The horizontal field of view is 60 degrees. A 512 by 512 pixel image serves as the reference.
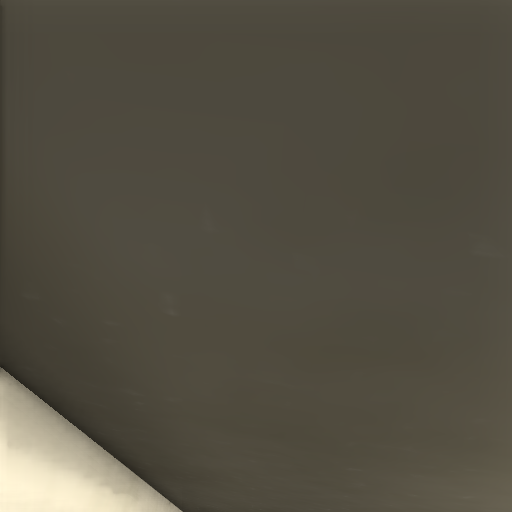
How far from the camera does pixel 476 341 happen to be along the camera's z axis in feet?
0.523

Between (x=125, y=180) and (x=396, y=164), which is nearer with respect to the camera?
(x=396, y=164)

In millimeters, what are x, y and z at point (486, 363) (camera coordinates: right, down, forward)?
(90, 42, 172)

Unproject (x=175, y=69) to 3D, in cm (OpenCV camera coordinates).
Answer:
(-1.7, -3.8, 9.1)

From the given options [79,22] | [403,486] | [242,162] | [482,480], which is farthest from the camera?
[403,486]

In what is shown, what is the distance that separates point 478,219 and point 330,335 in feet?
0.267

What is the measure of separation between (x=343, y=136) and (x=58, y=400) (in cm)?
34.0

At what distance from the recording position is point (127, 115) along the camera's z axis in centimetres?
10.3

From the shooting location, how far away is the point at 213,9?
0.261ft

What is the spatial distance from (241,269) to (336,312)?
3.9cm

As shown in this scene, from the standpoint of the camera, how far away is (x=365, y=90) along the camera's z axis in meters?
0.087

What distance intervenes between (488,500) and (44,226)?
407 mm

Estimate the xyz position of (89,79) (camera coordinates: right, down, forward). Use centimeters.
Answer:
(-3.6, -3.9, 9.7)

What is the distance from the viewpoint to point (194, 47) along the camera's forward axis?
0.086m

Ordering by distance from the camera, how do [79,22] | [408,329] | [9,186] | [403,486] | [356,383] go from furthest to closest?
[403,486] → [356,383] → [408,329] → [9,186] → [79,22]

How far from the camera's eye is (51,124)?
0.110m

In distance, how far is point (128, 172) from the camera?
0.390ft

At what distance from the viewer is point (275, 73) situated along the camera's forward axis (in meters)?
0.088

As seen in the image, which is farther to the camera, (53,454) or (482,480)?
(53,454)

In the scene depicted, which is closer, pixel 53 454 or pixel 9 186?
pixel 9 186

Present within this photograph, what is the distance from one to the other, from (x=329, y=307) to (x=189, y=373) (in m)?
0.115

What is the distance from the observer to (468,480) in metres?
0.327
